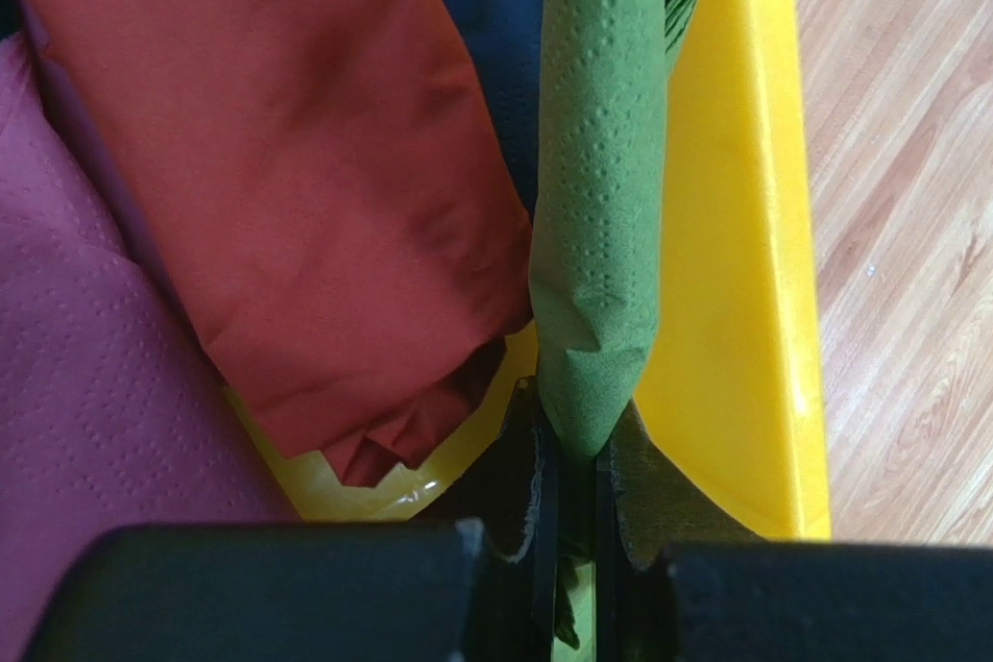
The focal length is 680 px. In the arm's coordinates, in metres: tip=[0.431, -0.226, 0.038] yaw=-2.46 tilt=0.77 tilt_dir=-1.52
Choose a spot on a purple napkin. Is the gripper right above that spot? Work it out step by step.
Purple napkin: pixel (17, 402)
Where the gripper would land: (528, 363)
Gap right in the image ≈ -0.091 m
Gap up in the image ≈ 0.026 m, after correcting for the viewing angle (in raw pixels, the point is below the landing spot)
Image right, in the arm's axes = (cos(yaw), sin(yaw)) = (cos(-2.46), sin(-2.46)) = (-0.777, -0.630)
Image up, in the arm's axes = (-sin(yaw), cos(yaw)) = (0.630, -0.777)
Move = gap right · image right + gap up · image up = -0.091 · (-0.777, -0.630) + 0.026 · (0.630, -0.777) = (0.087, 0.037) m
Target = tip + move = (0.431, -0.226) + (0.087, 0.037) = (0.518, -0.189) m
Distance to move = √(0.087² + 0.037²) = 0.095 m
Lined up (within 0.02 m)? 0.095 ≥ 0.02, so no
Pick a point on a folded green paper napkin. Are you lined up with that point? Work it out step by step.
Folded green paper napkin: pixel (600, 199)
Where the gripper would land: (528, 363)
Gap right in the image ≈ -0.024 m, after correcting for the viewing angle (in raw pixels, the point is right of the landing spot)
Gap up in the image ≈ 0.051 m
Image right, in the arm's axes = (cos(yaw), sin(yaw)) = (cos(-2.46), sin(-2.46)) = (-0.777, -0.630)
Image up, in the arm's axes = (-sin(yaw), cos(yaw)) = (0.630, -0.777)
Move = gap right · image right + gap up · image up = -0.024 · (-0.777, -0.630) + 0.051 · (0.630, -0.777) = (0.051, -0.025) m
Target = tip + move = (0.431, -0.226) + (0.051, -0.025) = (0.482, -0.251) m
Distance to move = √(0.051² + (-0.025)²) = 0.057 m
Lined up (within 0.02 m)? 0.057 ≥ 0.02, so no
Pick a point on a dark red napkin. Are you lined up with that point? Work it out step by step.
Dark red napkin: pixel (299, 168)
Where the gripper would land: (528, 363)
Gap right in the image ≈ -0.055 m
Gap up in the image ≈ 0.054 m
Image right, in the arm's axes = (cos(yaw), sin(yaw)) = (cos(-2.46), sin(-2.46)) = (-0.777, -0.630)
Image up, in the arm's axes = (-sin(yaw), cos(yaw)) = (0.630, -0.777)
Move = gap right · image right + gap up · image up = -0.055 · (-0.777, -0.630) + 0.054 · (0.630, -0.777) = (0.077, -0.007) m
Target = tip + move = (0.431, -0.226) + (0.077, -0.007) = (0.508, -0.233) m
Distance to move = √(0.077² + (-0.007)²) = 0.077 m
Lined up (within 0.02 m)? 0.077 ≥ 0.02, so no
